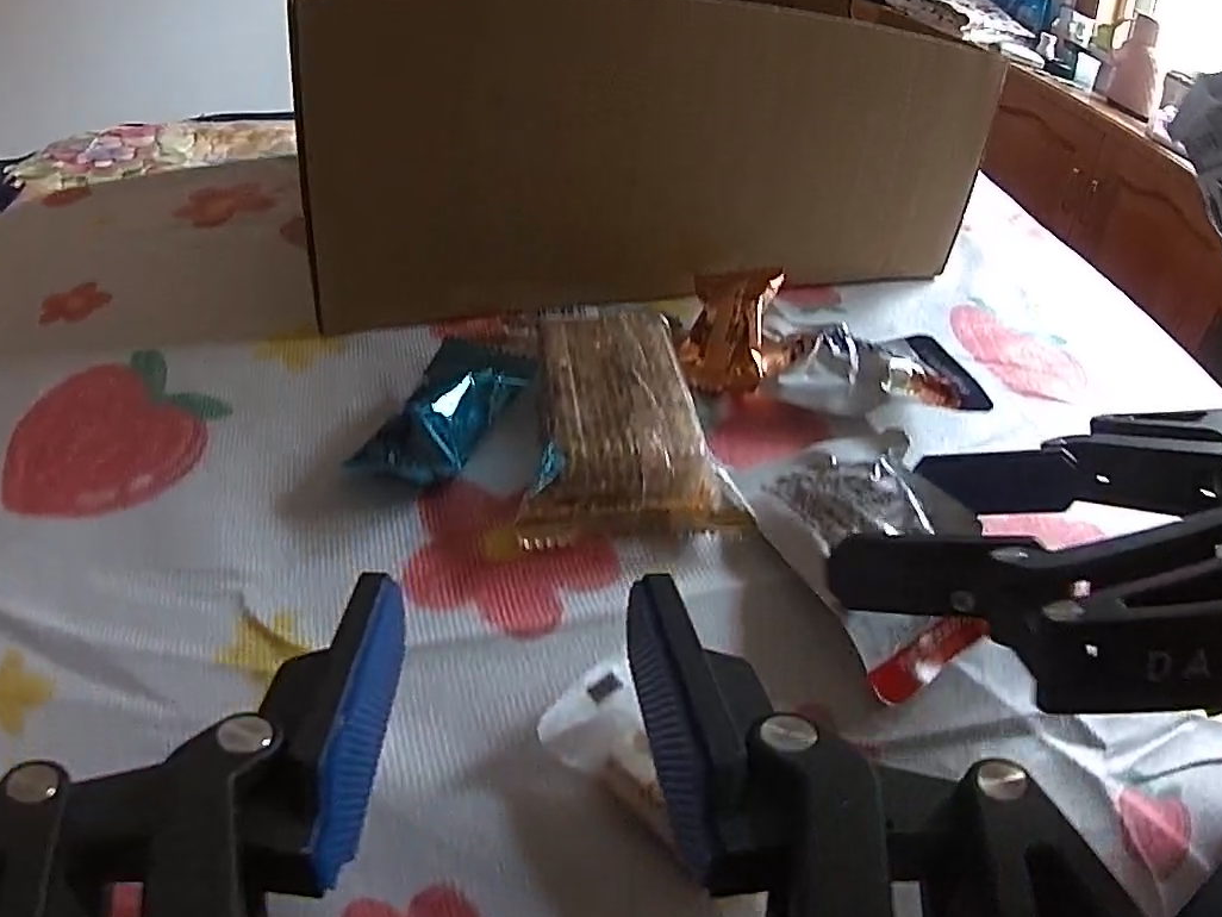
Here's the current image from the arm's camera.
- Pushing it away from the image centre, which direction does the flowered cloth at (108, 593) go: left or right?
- left
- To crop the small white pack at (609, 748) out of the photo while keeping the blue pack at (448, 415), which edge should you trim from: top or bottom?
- bottom
